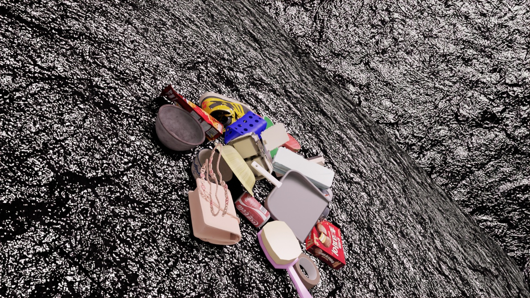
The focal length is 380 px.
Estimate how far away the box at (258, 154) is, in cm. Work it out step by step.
Endpoints: (245, 162), (285, 129)
Real size ≈ 15.6 cm
Size in the image = sqrt((285 - 245)^2 + (162 - 129)^2) = 52 px
Distance from the camera = focal length * real size / size in the image = 380 * 15.6 / 52 = 114.0 cm
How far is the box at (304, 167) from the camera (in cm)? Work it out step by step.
Endpoints: (274, 157), (332, 184)
Real size ≈ 20.2 cm
Size in the image = sqrt((332 - 274)^2 + (184 - 157)^2) = 64 px
Distance from the camera = focal length * real size / size in the image = 380 * 20.2 / 64 = 119.9 cm
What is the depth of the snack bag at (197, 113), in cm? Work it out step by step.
Endpoints: (166, 86), (220, 136)
Real size ≈ 21.8 cm
Size in the image = sqrt((220 - 166)^2 + (136 - 86)^2) = 74 px
Distance from the camera = focal length * real size / size in the image = 380 * 21.8 / 74 = 111.9 cm
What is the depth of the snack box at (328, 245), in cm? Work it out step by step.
Endpoints: (306, 237), (345, 263)
Real size ≈ 15.0 cm
Size in the image = sqrt((345 - 306)^2 + (263 - 237)^2) = 47 px
Distance from the camera = focal length * real size / size in the image = 380 * 15.0 / 47 = 121.3 cm
